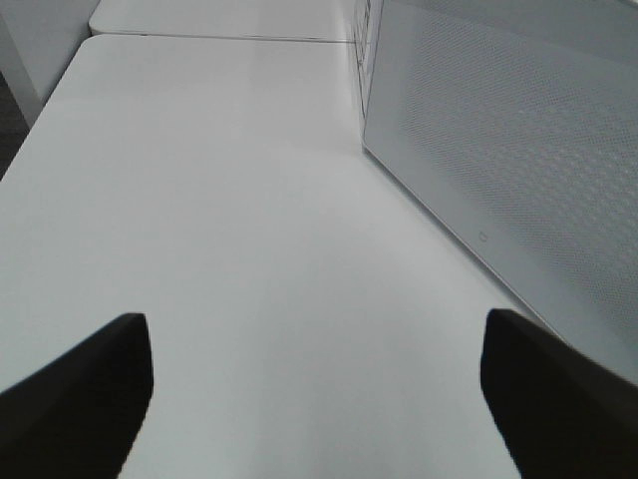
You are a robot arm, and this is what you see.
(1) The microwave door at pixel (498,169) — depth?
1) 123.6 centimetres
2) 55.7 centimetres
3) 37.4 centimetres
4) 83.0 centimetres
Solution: 3) 37.4 centimetres
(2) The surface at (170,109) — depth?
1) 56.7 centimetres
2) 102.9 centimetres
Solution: 1) 56.7 centimetres
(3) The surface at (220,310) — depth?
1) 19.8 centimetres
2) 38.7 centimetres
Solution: 2) 38.7 centimetres
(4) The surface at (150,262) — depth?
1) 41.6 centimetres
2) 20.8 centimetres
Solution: 1) 41.6 centimetres
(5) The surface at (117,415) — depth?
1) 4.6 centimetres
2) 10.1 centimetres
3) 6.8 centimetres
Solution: 2) 10.1 centimetres
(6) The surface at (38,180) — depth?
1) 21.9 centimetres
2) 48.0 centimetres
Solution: 2) 48.0 centimetres
